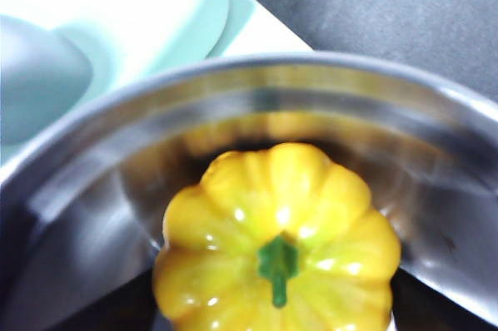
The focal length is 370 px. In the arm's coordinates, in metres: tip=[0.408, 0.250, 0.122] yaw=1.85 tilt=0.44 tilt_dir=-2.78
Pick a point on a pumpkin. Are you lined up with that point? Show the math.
Pumpkin: pixel (276, 264)
Where the gripper would land: (276, 280)
Error right in the image ≈ 0.000 m
Error up in the image ≈ 0.008 m
Image right, in the arm's axes = (cos(yaw), sin(yaw)) = (cos(1.85), sin(1.85)) = (-0.276, 0.961)
Image up, in the arm's axes = (-sin(yaw), cos(yaw)) = (-0.961, -0.276)
Move = error right × image right + error up × image up = 0.000 × (-0.276, 0.961) + 0.008 × (-0.961, -0.276) = (-0.008, -0.002) m
Goal = tip + move = (0.408, 0.250) + (-0.008, -0.002) = (0.400, 0.248) m
Length of the move = √((-0.008)² + (-0.002)²) = 0.008 m
Lined up (within 0.02 m)? 0.008 < 0.02, so yes
